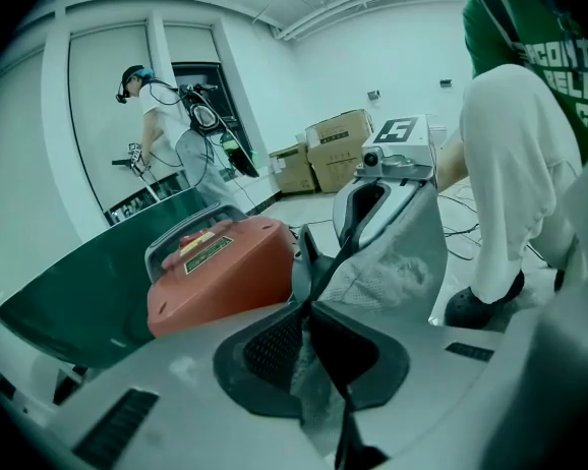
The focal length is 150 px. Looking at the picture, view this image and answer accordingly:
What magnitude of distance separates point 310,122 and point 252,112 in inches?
45.28

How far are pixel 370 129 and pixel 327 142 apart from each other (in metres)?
0.38

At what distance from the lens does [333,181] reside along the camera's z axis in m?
1.34

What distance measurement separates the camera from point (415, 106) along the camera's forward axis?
1.43m

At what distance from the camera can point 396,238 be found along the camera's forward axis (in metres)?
0.11

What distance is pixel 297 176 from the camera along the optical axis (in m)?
1.55

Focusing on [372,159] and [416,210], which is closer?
[416,210]

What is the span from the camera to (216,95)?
1.31 metres

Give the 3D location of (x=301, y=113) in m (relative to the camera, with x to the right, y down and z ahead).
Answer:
(0.094, -1.873, 1.982)

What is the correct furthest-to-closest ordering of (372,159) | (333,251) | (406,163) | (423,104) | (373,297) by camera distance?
1. (423,104)
2. (333,251)
3. (372,159)
4. (406,163)
5. (373,297)

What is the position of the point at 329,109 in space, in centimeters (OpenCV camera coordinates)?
(57.1, -214.2, 211.8)

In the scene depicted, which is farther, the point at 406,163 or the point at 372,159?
the point at 372,159

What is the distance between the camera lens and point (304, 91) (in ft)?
6.49

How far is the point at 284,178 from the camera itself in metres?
1.66

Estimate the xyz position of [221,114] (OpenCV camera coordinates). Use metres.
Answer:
(-0.863, -1.376, 1.411)

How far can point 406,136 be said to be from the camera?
13.5 cm

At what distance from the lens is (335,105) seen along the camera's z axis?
2029mm

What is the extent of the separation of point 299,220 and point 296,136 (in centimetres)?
90.5

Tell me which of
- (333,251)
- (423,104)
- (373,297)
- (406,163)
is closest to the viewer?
(373,297)

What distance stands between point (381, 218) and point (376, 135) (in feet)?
0.43

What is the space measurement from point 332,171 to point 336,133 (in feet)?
1.07

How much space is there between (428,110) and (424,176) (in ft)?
9.16
